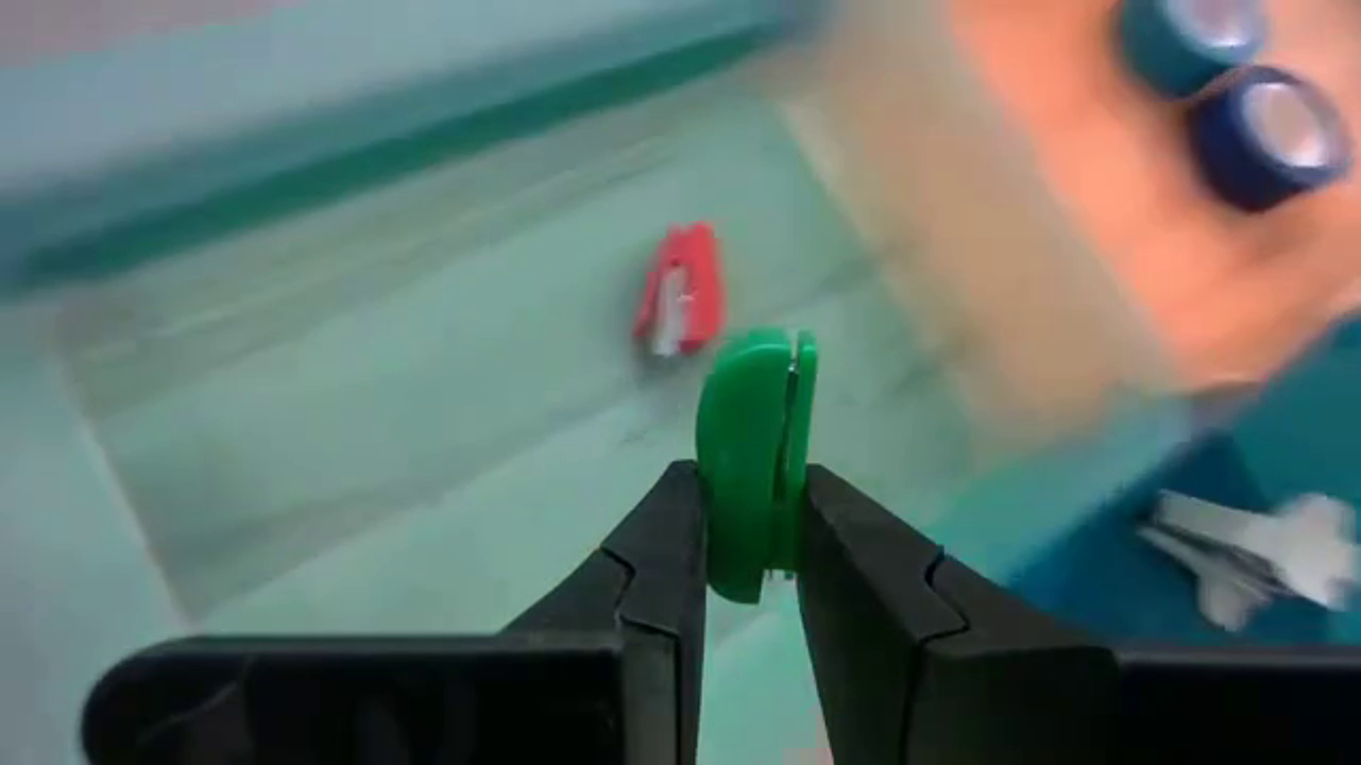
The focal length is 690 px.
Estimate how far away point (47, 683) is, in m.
0.156
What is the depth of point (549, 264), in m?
0.219
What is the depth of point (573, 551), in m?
0.197
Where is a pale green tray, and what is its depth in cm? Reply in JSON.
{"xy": [383, 445], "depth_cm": 19.1}
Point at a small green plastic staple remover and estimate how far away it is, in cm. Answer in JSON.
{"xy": [753, 451], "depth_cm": 9.5}
